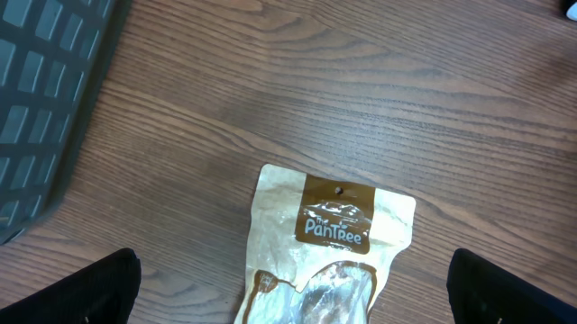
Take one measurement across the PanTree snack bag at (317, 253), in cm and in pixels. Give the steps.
Physical span ≈ 13.7 cm
Opposite edges: (248, 243), (390, 264)
Span in pixels = √((390 - 248)² + (264 - 243)²) = 144 px
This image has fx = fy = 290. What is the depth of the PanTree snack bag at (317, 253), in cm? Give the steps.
Distance = focal length × physical span / span in pixels = 290 × 13.7 / 144 = 27.6 cm
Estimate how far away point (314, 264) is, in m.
0.266
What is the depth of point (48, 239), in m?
0.290
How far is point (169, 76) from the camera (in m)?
0.285
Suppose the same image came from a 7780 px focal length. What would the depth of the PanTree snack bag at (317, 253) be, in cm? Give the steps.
Distance = focal length × physical span / span in pixels = 7780 × 13.7 / 144 = 740.2 cm
